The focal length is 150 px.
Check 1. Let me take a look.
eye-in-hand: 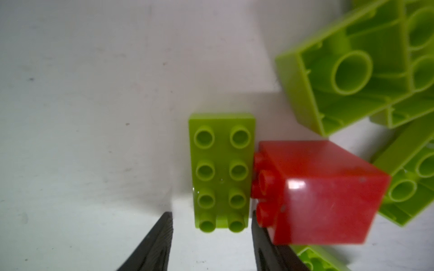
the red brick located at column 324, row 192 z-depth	0.056 metres
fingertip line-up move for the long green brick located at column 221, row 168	0.005 metres right and 0.039 metres up
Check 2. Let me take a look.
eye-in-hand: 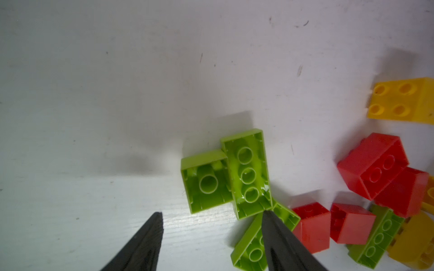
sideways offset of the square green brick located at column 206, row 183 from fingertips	0.004 metres left
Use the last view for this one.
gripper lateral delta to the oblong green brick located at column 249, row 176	0.030 metres right
